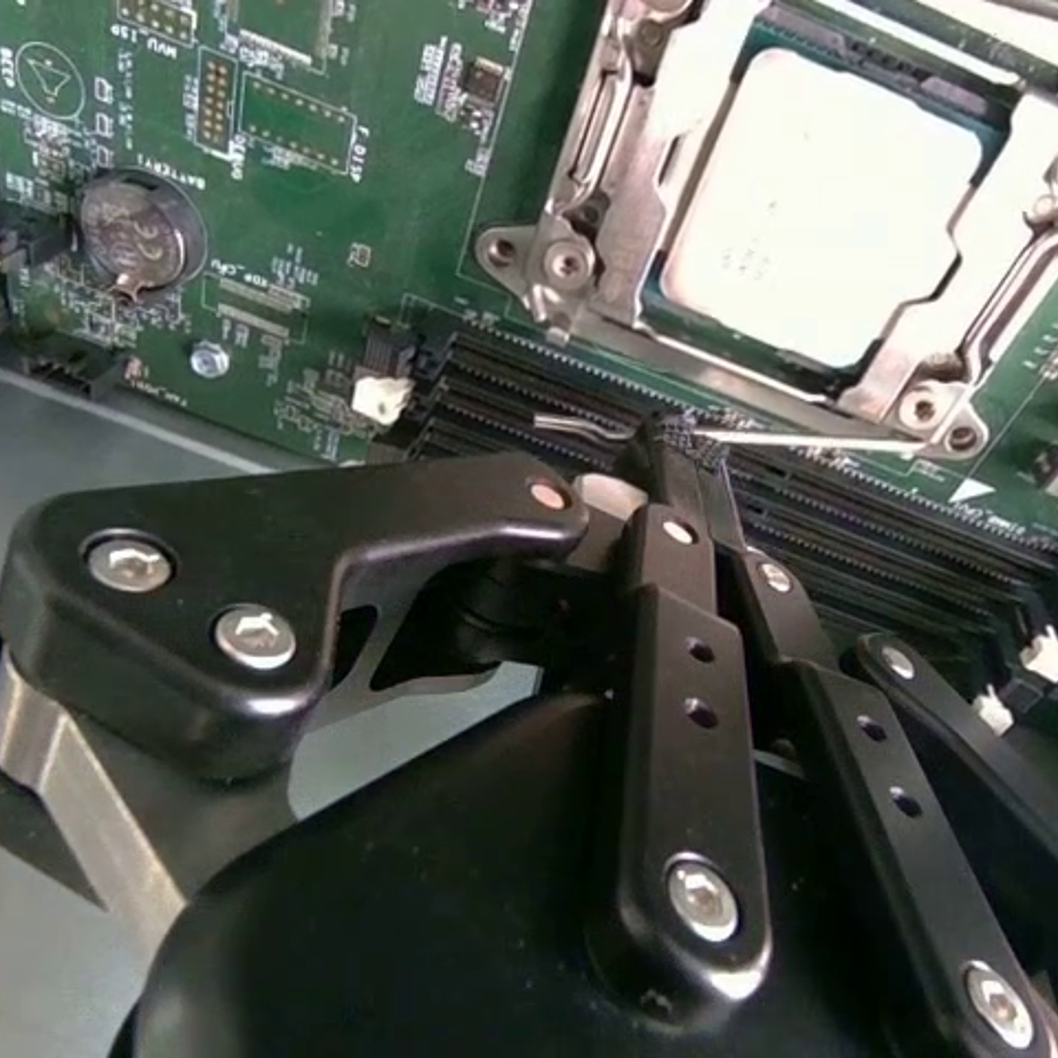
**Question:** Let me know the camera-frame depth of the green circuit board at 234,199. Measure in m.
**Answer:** Approx. 0.162 meters

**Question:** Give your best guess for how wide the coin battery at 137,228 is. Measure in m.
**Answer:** Approx. 0.025 meters

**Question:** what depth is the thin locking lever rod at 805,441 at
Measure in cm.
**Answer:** Approx. 17.3 centimeters

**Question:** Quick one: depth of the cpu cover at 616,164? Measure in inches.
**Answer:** Approx. 5.6 inches

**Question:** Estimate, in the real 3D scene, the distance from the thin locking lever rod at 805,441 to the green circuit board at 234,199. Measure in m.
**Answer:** Approx. 0.118 meters

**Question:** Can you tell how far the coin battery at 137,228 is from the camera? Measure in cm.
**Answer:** Approx. 16.2 centimeters

